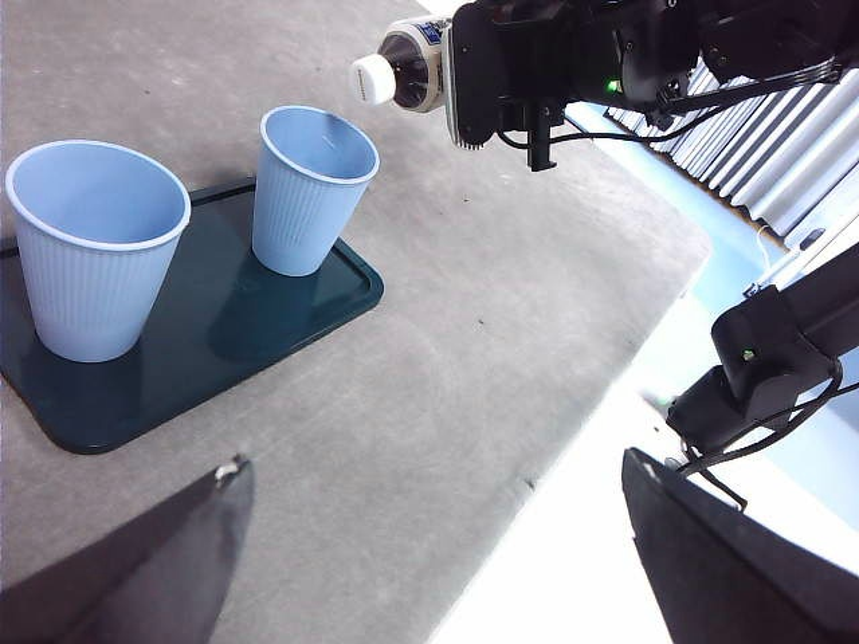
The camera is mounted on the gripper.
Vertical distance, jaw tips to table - 0.243 meters
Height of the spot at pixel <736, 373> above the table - 0.091 meters
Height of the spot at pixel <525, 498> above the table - 0.000 meters
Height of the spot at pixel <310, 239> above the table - 0.048 meters
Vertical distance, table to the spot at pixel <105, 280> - 0.087 meters
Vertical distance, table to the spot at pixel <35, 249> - 0.091 meters
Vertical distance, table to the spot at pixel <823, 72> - 0.307 meters
